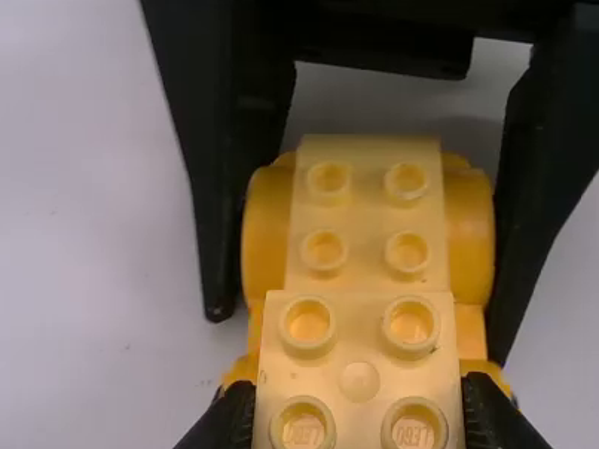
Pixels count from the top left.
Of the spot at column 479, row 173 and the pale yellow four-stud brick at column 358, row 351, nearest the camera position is the pale yellow four-stud brick at column 358, row 351.
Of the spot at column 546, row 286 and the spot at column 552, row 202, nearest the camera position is the spot at column 552, row 202.
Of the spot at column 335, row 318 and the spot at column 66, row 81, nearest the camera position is the spot at column 335, row 318.
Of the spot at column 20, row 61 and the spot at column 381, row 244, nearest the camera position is the spot at column 381, row 244.
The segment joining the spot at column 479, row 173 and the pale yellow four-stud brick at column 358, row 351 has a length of 5.5 centimetres.
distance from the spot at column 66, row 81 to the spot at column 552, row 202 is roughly 16.0 centimetres
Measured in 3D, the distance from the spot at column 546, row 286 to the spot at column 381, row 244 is 6.2 centimetres.
